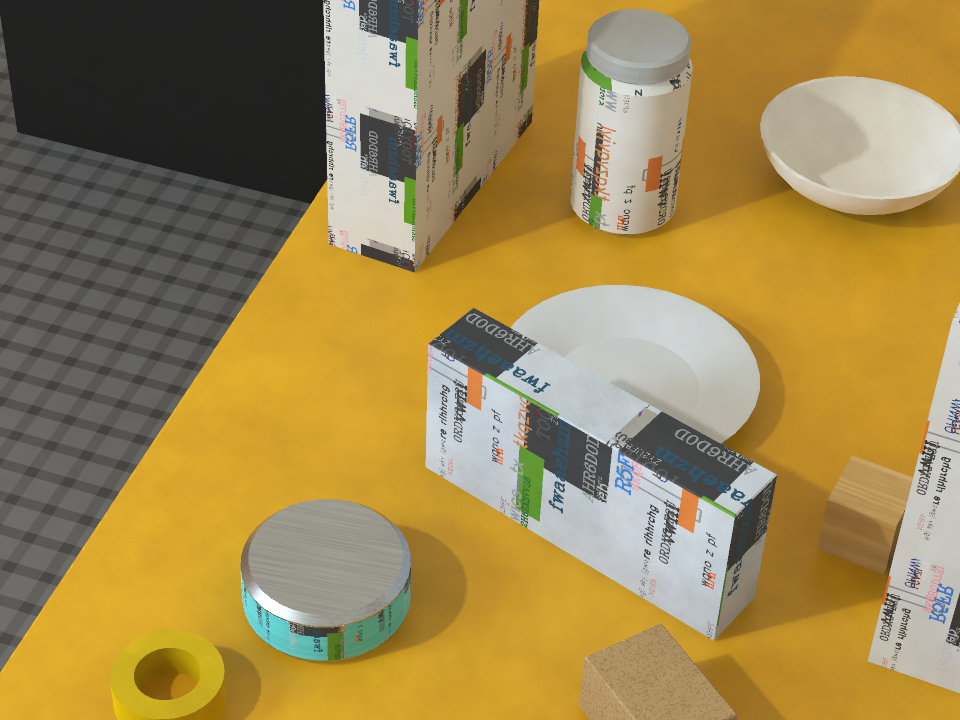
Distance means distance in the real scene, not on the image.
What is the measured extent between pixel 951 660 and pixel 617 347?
11.25 inches

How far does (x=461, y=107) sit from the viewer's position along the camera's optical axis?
48.48 inches

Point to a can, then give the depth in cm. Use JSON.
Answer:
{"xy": [326, 580], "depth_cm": 101.8}

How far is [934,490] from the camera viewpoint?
94.6cm

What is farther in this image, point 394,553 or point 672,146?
point 672,146

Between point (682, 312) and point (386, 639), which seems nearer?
point (386, 639)

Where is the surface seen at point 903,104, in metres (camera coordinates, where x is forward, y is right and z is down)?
(1.347, 0.276, -0.167)

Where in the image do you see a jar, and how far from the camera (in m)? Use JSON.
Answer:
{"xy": [631, 121], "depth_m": 1.215}

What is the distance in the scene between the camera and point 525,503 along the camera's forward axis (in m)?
1.084

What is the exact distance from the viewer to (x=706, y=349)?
46.83 inches

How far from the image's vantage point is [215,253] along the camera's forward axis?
247.5 centimetres

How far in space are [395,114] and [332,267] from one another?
0.391ft

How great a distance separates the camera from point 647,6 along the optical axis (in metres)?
1.473

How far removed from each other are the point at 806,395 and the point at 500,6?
0.296 metres

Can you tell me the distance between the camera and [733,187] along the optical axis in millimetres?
1320

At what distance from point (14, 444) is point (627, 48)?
121.2 cm

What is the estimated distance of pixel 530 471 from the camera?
1.066m

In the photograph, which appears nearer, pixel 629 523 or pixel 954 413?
pixel 954 413

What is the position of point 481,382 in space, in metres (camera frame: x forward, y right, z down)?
(1.053, 0.001, 0.011)
